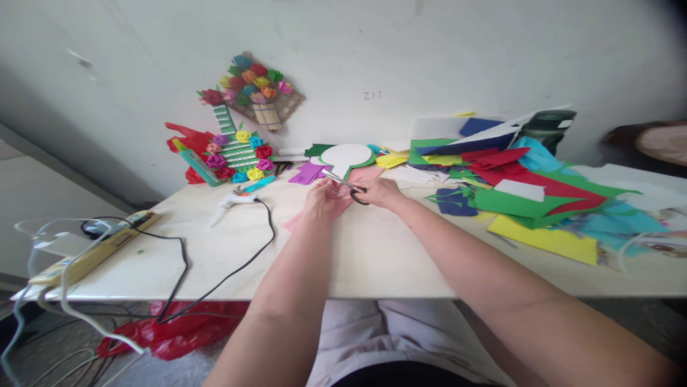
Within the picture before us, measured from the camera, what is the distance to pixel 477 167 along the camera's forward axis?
40.4cm

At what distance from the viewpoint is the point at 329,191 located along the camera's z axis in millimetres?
409

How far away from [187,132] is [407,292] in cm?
81.5

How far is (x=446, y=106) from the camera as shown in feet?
2.087

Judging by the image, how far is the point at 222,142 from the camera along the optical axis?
1.934 feet

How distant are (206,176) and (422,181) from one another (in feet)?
2.267

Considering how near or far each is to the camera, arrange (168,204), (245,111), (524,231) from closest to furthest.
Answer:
(524,231)
(168,204)
(245,111)

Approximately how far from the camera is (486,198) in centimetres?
36.1

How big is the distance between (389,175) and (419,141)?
291 millimetres

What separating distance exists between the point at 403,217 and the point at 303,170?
0.447 m

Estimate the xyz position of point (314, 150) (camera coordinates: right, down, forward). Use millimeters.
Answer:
(-97, -230, 708)

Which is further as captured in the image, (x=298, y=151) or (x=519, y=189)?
(x=298, y=151)

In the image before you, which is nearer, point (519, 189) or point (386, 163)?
point (519, 189)

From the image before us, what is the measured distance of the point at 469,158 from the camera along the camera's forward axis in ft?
1.467

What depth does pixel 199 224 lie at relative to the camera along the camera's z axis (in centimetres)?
42.1

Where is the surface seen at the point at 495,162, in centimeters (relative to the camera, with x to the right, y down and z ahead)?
(37.0, -9.3, 39.5)

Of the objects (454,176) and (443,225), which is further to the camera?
(454,176)

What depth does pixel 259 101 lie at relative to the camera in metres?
0.572

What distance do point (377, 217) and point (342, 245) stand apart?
110mm

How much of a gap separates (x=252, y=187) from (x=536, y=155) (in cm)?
77.7

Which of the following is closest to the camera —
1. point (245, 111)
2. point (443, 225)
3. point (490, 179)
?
point (443, 225)

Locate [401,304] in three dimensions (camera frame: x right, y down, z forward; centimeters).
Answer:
(13.8, 32.3, 36.4)

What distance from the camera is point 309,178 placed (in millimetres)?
561
